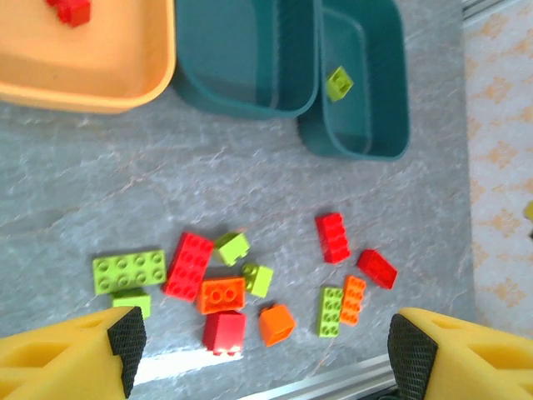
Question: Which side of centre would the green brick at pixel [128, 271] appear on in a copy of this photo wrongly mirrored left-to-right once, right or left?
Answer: right

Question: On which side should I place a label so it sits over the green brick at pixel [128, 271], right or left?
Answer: left

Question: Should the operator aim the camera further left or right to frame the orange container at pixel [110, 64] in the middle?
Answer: left

